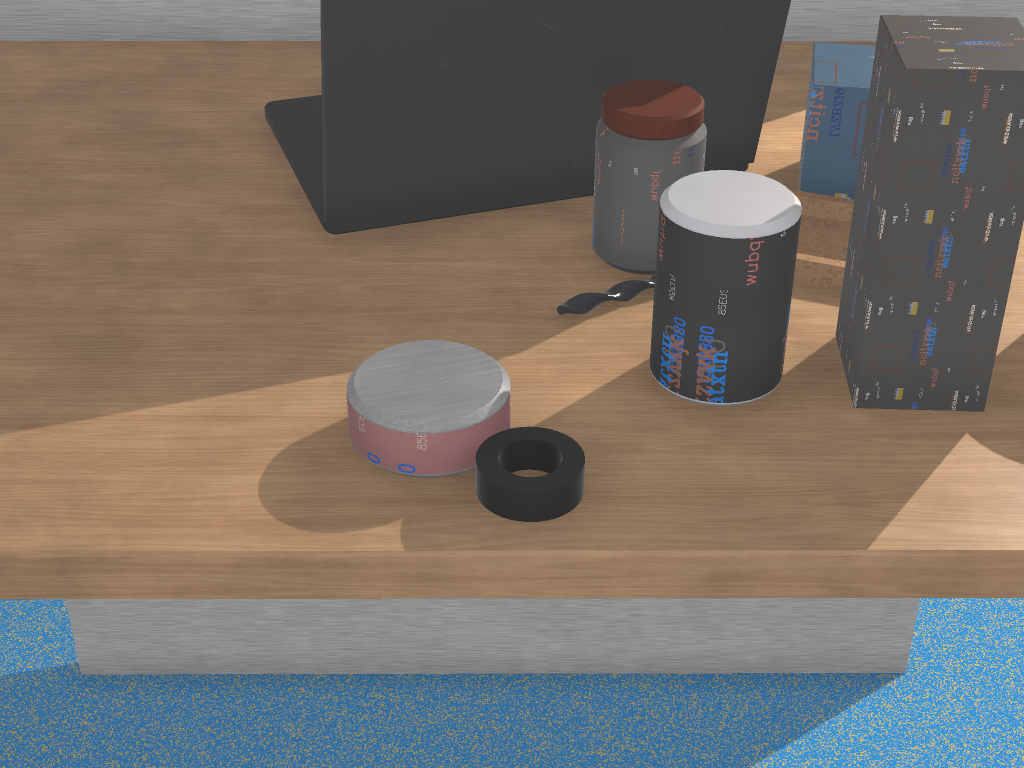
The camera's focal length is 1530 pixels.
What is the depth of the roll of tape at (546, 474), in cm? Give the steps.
Real size ≈ 5.3 cm
Opposite edges: (476, 474), (584, 474)
Apparent size = 584 - 476 = 108 px
Distance from the camera = focal length × real size / apparent size = 1530 × 5.3 / 108 = 75.1 cm
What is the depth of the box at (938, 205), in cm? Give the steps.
Real size ≈ 20.7 cm
Opposite edges: (911, 409), (965, 17)
Apparent size = √((965 - 911)² + (409 - 17)²) = 396 px
Distance from the camera = focal length × real size / apparent size = 1530 × 20.7 / 396 = 80.0 cm
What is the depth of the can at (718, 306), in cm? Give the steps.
Real size ≈ 12.6 cm
Opposite edges: (708, 405), (734, 171)
Apparent size = √((734 - 708)² + (405 - 171)²) = 235 px
Distance from the camera = focal length × real size / apparent size = 1530 × 12.6 / 235 = 82.0 cm
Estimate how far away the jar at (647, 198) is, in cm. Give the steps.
Real size ≈ 11.8 cm
Opposite edges: (644, 273), (653, 80)
Apparent size = √((653 - 644)² + (273 - 80)²) = 193 px
Distance from the camera = focal length × real size / apparent size = 1530 × 11.8 / 193 = 93.5 cm
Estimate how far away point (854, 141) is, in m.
1.000
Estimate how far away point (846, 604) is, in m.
1.659
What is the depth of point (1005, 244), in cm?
77.3
